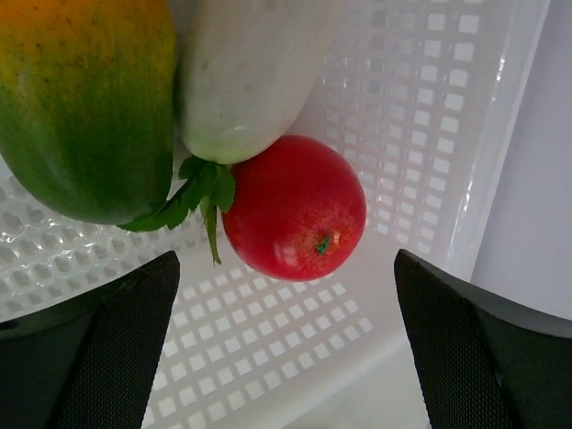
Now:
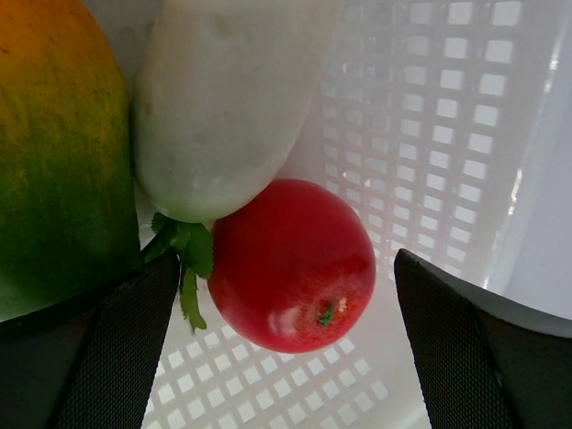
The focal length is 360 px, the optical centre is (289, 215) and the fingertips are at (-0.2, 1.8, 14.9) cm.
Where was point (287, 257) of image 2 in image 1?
[292, 190]
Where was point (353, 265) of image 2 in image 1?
[347, 201]
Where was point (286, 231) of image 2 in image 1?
[292, 171]
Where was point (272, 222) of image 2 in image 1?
[282, 165]
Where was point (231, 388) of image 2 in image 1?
[237, 317]
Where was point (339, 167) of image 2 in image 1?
[338, 146]
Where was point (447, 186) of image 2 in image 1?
[424, 160]
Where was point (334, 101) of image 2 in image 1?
[337, 89]
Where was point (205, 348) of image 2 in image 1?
[214, 285]
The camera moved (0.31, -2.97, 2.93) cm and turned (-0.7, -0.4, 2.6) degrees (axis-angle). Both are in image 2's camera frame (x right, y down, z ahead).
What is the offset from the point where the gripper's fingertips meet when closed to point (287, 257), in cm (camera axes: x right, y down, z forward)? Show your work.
In image 1: (292, 190)
Lens distortion: small
Corrected for the turn = (292, 190) rotated by (0.7, 0.4, -2.6) degrees = (293, 185)
Disparity in y = 185 - 257 = -72 px
Pixels from centre = 185 - 215 = -30 px
Depth = (focal length * move down - pixels from centre * move ahead) / disparity = (360 * (-2.97) - (-30) * 2.93) / (-72) = (-1069.2 - (-87.9)) / (-72) = -981.3 / (-72) = 13.6 cm
Right of the camera = (x - centre x) * depth / focal length = (287 - 289) * 13.6 / 360 = -0.1 cm
Down from the camera = (y - centre y) * depth / focal length = (257 - 215) * 13.6 / 360 = 1.6 cm
Offset = (right, down, depth) - fingertips = (-0.1, 1.6, 13.6) - (-0.2, 1.8, 14.9) = (0.1, -0.2, -1.3) cm
Would the fingertips close on that exact spot? maybe
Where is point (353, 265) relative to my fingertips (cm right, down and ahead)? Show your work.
In image 1: (347, 201)
Lens distortion: small
Corrected for the turn = (347, 201) rotated by (0.7, 0.4, -2.6) degrees = (349, 194)
Disparity in y = 194 - 265 = -71 px
Pixels from centre = 194 - 215 = -21 px
Depth = (focal length * move down - pixels from centre * move ahead) / disparity = (360 * (-2.97) - (-21) * 2.93) / (-71) = (-1069.2 - (-61.53)) / (-71) = -1007.67 / (-71) = 14.2 cm
Right of the camera = (x - centre x) * depth / focal length = (353 - 289) * 14.2 / 360 = 2.5 cm
Down from the camera = (y - centre y) * depth / focal length = (265 - 215) * 14.2 / 360 = 2.0 cm
Offset = (right, down, depth) - fingertips = (2.5, 2.0, 14.2) - (-0.2, 1.8, 14.9) = (2.7, 0.2, -0.7) cm
Would the fingertips close on that exact spot? maybe
